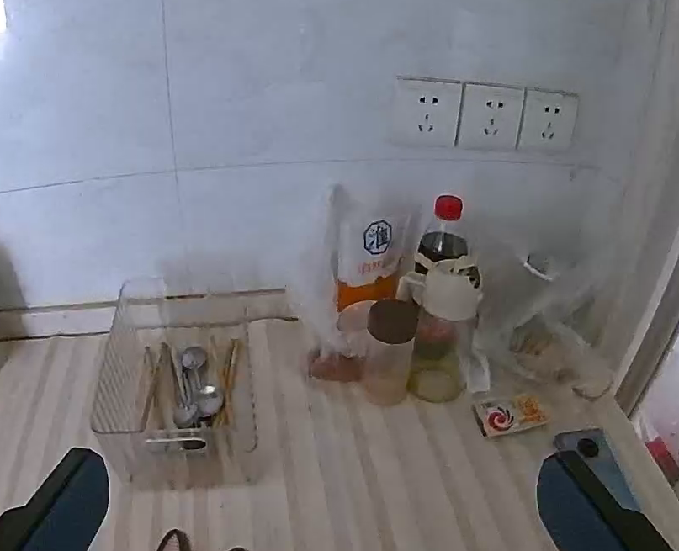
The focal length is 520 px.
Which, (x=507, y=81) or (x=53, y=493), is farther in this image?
(x=507, y=81)

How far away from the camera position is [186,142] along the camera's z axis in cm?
57.9

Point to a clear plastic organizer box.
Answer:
[124, 399]

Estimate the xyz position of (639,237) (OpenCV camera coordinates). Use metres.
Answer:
(0.405, -0.056, 0.616)

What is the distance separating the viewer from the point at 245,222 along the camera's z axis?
65.2 cm

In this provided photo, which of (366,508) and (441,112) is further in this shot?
(441,112)

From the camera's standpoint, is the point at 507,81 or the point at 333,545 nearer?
the point at 333,545

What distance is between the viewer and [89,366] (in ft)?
2.067

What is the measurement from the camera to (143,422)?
0.559m

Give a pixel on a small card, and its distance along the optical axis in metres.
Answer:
(511, 414), 0.584 metres

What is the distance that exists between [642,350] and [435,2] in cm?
55.7

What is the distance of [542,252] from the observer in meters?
0.759

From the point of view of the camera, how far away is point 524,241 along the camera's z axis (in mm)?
742

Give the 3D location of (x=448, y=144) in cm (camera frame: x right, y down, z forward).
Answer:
(13.9, -16.8, 63.6)

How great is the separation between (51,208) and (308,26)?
38.5 cm

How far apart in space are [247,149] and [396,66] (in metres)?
0.202

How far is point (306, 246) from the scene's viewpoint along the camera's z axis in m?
0.635

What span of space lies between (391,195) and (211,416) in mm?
356

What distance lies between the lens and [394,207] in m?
0.676
